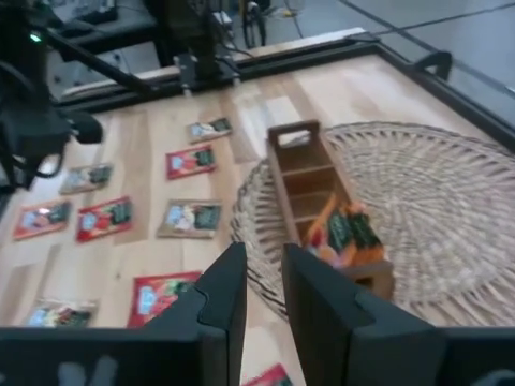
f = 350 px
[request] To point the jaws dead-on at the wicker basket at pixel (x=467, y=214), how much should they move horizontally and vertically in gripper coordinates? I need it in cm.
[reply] Right by 25.3 cm; down by 10.0 cm
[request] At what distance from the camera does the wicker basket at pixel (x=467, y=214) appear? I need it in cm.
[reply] 38.5 cm
